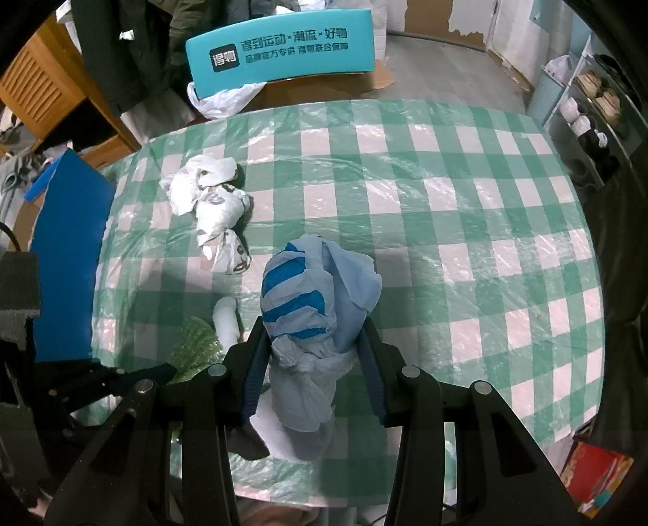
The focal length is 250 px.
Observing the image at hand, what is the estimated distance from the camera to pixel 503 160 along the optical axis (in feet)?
0.689

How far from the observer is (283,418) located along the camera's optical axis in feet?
0.329

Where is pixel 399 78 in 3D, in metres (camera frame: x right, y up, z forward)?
(0.357, 0.768, 0.793)

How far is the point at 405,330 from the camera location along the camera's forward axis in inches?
7.39

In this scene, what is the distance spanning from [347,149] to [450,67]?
120.3 cm

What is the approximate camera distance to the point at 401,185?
224mm

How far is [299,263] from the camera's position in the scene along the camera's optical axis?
0.099 meters

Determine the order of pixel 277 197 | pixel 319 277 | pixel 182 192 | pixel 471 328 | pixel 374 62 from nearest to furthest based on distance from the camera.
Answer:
pixel 319 277 → pixel 471 328 → pixel 182 192 → pixel 277 197 → pixel 374 62

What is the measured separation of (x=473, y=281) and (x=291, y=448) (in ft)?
0.643

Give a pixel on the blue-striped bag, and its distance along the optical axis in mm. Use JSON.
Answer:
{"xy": [319, 300], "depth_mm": 96}

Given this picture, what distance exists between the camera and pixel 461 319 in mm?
182

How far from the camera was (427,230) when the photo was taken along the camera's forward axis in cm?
21.1

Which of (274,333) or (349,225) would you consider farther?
(349,225)

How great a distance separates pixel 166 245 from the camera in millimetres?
229

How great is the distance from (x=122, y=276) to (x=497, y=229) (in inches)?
15.42

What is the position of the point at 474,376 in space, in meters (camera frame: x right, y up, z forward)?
(0.135, -0.096, 0.162)

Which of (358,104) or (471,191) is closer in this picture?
(471,191)

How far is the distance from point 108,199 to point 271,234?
26.7 centimetres
